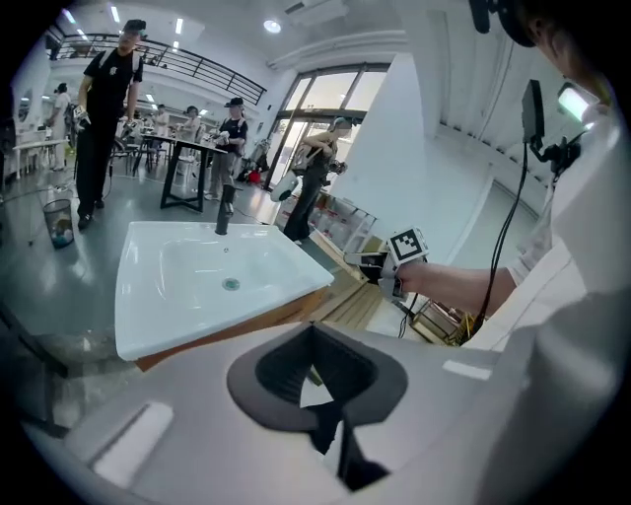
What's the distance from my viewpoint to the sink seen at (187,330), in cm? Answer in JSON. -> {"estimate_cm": 19.1}
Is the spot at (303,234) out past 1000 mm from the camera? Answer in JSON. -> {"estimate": true}
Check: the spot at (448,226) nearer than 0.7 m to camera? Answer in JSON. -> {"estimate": false}
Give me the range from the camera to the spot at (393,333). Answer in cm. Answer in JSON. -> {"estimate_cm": 152.3}
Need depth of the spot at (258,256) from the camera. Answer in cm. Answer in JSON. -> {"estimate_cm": 51.0}
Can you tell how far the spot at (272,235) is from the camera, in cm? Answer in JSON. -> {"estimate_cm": 65.2}
